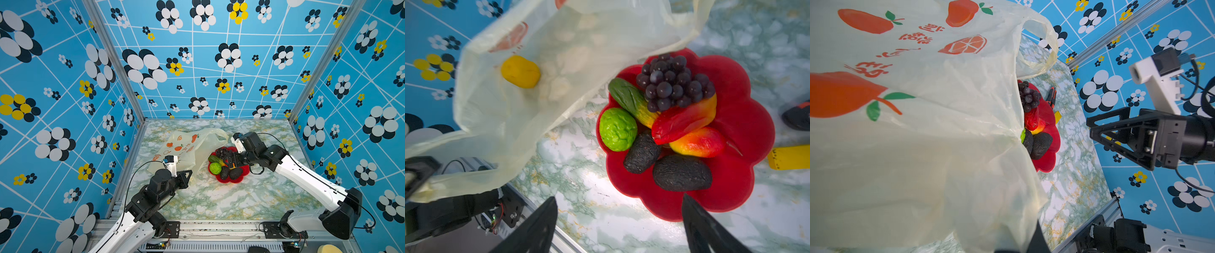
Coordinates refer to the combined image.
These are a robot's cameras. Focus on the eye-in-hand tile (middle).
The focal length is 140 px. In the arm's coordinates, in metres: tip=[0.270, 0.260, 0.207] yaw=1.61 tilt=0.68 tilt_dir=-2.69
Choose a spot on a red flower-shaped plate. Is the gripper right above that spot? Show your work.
Red flower-shaped plate: at (747, 91)
Where the gripper would land: (645, 168)
Offset right in the picture: about 0.143 m
Offset up in the picture: about 0.102 m
Picture right, in the arm's axes = (cos(yaw), sin(yaw)) = (cos(1.61), sin(1.61)) = (-0.039, 0.999)
Picture up, in the arm's axes = (-sin(yaw), cos(yaw)) = (-0.999, -0.039)
Move = offset right * picture right + offset up * picture up = 0.143 * (-0.039, 0.999) + 0.102 * (-0.999, -0.039) = (-0.107, 0.139) m
Target = tip + move = (0.270, 0.260) + (-0.107, 0.139) = (0.163, 0.399) m
Distance to move = sqrt((-0.107)^2 + 0.139^2) = 0.175 m
Lined up (within 0.02 m)? 0.175 >= 0.02, so no
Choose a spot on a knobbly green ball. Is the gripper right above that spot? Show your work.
Knobbly green ball: at (618, 129)
Where the gripper would land: (645, 168)
Offset right in the picture: about -0.034 m
Offset up in the picture: about 0.058 m
Picture right, in the arm's axes = (cos(yaw), sin(yaw)) = (cos(1.61), sin(1.61)) = (-0.039, 0.999)
Picture up, in the arm's axes = (-sin(yaw), cos(yaw)) = (-0.999, -0.039)
Move = offset right * picture right + offset up * picture up = -0.034 * (-0.039, 0.999) + 0.058 * (-0.999, -0.039) = (-0.057, -0.036) m
Target = tip + move = (0.270, 0.260) + (-0.057, -0.036) = (0.213, 0.224) m
Distance to move = sqrt((-0.057)^2 + (-0.036)^2) = 0.067 m
Lined up (within 0.02 m)? 0.067 >= 0.02, so no
